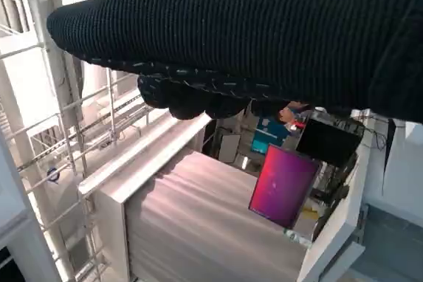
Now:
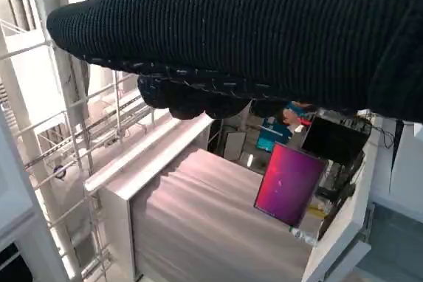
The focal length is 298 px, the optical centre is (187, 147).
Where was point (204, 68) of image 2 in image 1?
on the gripper
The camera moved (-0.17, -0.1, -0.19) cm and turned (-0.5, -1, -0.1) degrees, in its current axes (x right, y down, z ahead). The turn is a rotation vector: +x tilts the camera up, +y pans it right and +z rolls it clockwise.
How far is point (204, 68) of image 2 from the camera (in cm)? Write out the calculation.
In image 1: it moves with the camera, so can't triangulate
Depth by eye ≈ 7.2 cm
